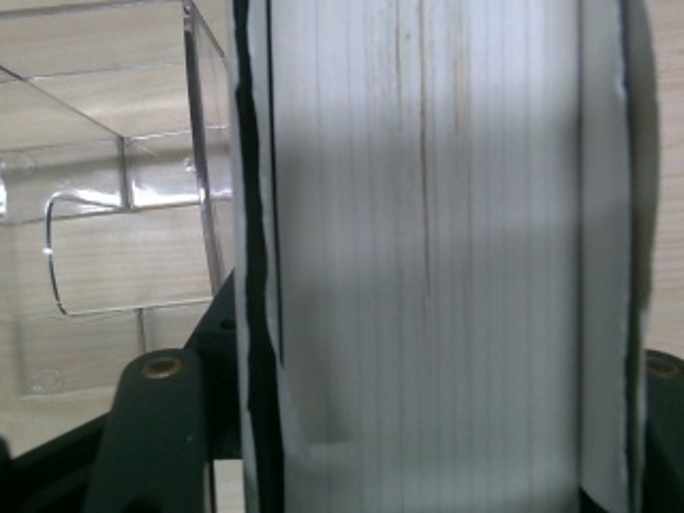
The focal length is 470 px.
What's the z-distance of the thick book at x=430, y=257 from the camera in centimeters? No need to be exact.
Looks like 6 cm.
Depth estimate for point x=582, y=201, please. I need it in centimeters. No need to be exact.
Depth: 6 cm.
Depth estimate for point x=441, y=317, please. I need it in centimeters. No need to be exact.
6 cm, roughly.
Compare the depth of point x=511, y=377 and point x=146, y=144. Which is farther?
Point x=146, y=144 is further.
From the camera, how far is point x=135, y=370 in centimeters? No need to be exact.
Estimated at 7 cm.
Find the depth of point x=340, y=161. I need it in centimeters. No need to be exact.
I'd estimate 6 cm.
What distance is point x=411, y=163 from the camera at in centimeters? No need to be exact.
Around 6 cm.
